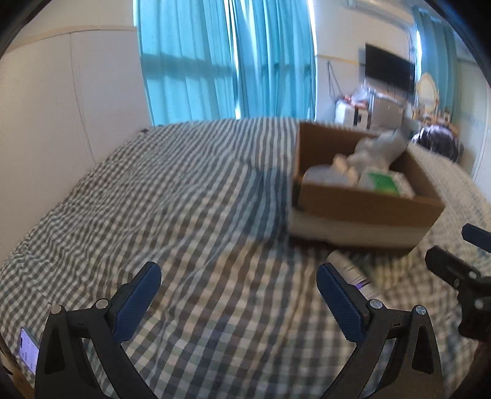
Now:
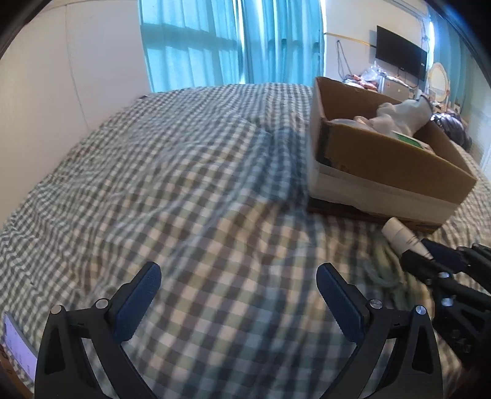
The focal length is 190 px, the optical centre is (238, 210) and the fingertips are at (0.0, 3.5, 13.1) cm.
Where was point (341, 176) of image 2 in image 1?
[315, 218]
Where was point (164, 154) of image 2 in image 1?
[168, 195]
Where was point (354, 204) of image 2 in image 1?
[327, 239]
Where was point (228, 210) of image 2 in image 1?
[223, 249]
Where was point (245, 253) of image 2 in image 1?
[238, 281]
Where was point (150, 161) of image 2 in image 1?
[156, 200]
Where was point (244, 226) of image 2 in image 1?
[236, 261]
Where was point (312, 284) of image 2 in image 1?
[289, 303]
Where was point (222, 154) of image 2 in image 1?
[219, 198]
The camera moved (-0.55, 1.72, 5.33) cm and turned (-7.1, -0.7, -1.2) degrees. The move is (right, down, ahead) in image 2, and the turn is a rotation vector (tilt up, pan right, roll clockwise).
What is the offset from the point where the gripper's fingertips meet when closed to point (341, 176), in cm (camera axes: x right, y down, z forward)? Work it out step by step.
Same point in image 1: (315, 218)
Lens distortion: too large to triangulate
Depth by eye: about 15.3 cm
Right of the camera: about 9.4 cm
Down from the camera: about -3.1 cm
Offset = (right, down, depth) - fingertips = (9.4, -3.1, 15.3) - (0.0, 3.5, 13.1) = (9.4, -6.6, 2.2) cm
Between the fingers? no
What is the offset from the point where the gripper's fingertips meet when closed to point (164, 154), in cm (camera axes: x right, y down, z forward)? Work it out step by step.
Same point in image 1: (168, 195)
Lens distortion: too large to triangulate
Depth by eye: about 27.8 cm
Right of the camera: about -11.9 cm
Down from the camera: about -9.0 cm
Offset = (right, down, depth) - fingertips = (-11.9, -9.0, 27.8) - (0.0, 3.5, 13.1) = (-11.9, -12.5, 14.7) cm
Between the fingers? no
